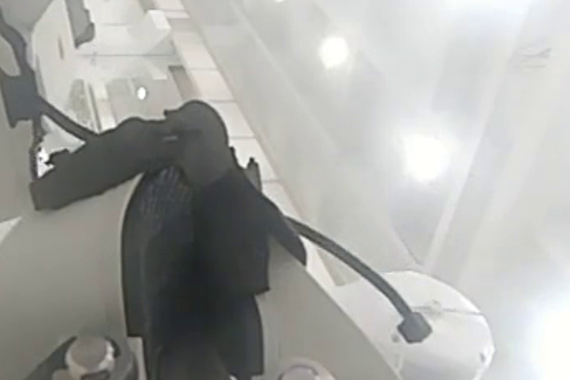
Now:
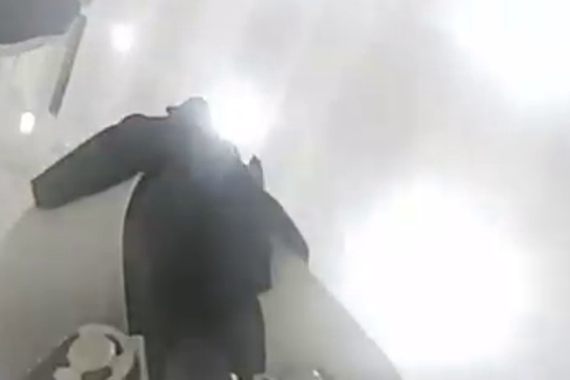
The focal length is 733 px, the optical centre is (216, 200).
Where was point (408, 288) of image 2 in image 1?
out of view
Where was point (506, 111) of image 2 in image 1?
out of view
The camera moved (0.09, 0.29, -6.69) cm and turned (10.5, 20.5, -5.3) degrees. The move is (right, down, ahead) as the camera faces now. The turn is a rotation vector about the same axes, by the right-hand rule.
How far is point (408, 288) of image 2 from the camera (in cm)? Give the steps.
Same point in image 1: out of view, so can't triangulate
Depth by eye: about 395.1 cm
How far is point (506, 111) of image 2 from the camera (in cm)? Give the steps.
Same point in image 1: out of view, so can't triangulate
Depth by eye: about 361.8 cm
